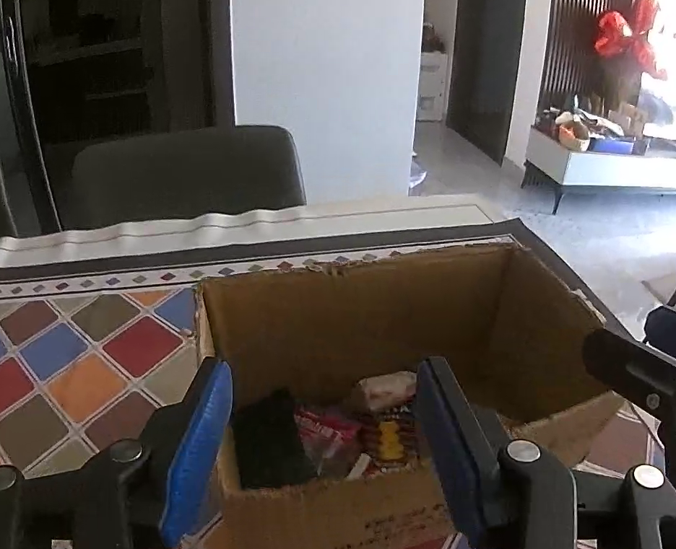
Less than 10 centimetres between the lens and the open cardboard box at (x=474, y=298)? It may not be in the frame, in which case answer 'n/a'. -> No
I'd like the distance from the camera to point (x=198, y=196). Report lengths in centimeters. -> The camera is 65 centimetres from point (x=198, y=196).
